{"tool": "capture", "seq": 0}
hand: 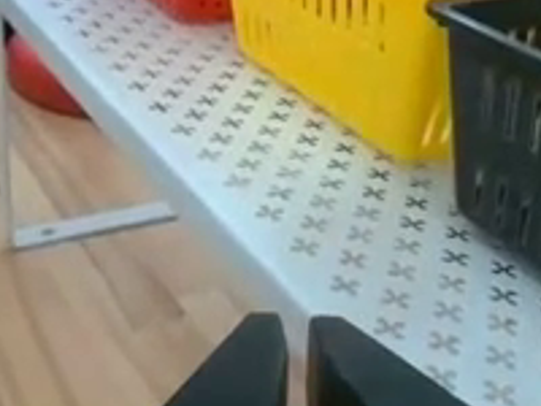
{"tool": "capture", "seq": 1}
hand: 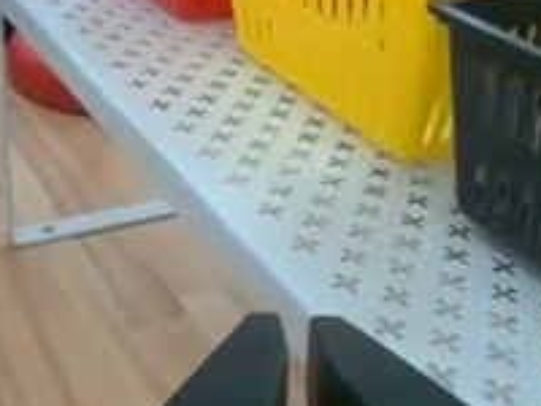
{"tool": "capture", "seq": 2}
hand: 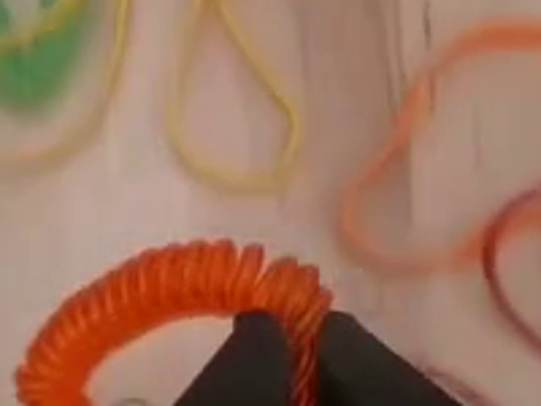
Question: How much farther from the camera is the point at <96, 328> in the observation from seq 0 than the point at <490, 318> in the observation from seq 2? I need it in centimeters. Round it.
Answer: 20 cm

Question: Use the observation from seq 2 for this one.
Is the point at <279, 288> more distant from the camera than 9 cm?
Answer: yes

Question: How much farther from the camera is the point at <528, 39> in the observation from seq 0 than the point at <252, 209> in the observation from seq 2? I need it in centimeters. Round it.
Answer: 4 cm

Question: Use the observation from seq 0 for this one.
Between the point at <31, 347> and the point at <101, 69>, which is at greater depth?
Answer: the point at <31, 347>

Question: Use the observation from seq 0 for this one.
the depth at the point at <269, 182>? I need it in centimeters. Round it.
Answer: 23 cm

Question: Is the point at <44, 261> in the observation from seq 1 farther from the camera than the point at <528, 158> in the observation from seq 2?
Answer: yes

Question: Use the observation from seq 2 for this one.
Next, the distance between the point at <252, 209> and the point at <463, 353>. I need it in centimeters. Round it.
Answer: 5 cm

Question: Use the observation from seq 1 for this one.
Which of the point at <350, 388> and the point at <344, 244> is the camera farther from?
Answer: the point at <344, 244>

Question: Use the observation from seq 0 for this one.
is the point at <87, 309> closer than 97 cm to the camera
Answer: yes

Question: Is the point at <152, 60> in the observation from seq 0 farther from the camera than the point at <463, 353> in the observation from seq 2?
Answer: yes

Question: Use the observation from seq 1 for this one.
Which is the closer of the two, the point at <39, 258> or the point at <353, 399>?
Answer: the point at <353, 399>

